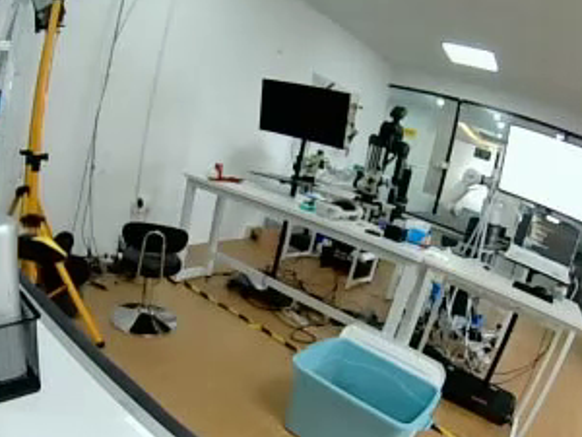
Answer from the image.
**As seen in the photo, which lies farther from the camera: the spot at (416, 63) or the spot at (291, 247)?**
The spot at (416, 63)

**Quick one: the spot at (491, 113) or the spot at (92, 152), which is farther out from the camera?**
The spot at (491, 113)

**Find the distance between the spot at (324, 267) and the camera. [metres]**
Roughly 3.90 meters

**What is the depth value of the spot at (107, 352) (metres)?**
Roughly 1.71 meters

